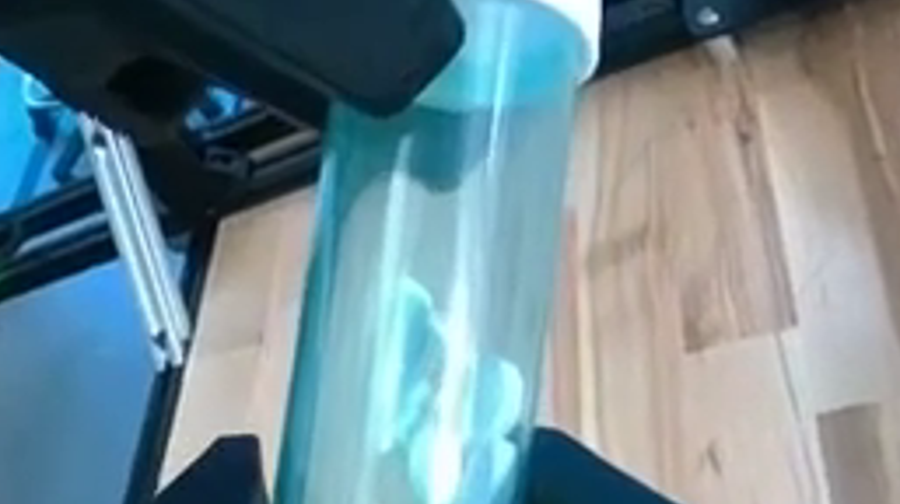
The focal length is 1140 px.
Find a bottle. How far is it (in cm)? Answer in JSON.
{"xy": [425, 320], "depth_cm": 10.3}
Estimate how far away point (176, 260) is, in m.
0.685
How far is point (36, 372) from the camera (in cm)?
231.6
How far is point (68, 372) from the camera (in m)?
2.247
